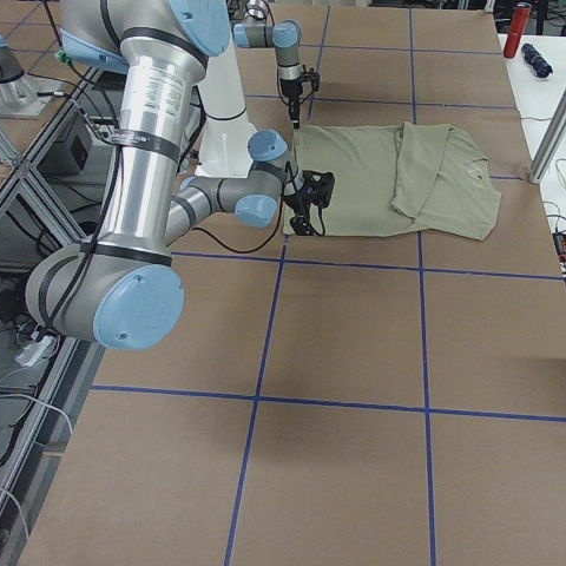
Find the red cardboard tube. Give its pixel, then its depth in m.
(520, 19), 1.956 m
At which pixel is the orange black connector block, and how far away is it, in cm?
(564, 241), 137.9 cm
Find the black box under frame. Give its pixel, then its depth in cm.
(64, 157), 238.6 cm
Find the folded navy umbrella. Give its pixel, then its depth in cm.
(535, 59), 203.3 cm
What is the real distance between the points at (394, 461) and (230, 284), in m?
0.623
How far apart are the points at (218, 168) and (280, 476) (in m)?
0.985
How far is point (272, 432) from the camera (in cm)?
98.1
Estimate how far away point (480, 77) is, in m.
1.813
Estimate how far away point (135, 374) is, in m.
1.058
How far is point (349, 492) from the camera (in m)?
0.908
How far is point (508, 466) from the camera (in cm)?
93.9
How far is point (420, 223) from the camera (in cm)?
132.0
